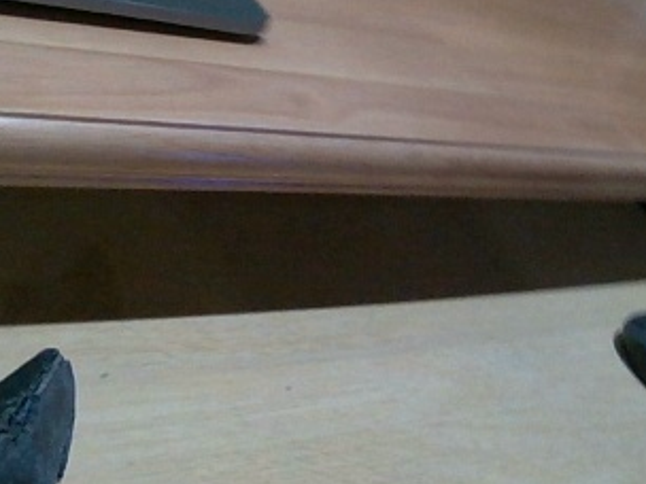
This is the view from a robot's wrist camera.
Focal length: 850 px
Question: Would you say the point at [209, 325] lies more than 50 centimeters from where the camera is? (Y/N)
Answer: N

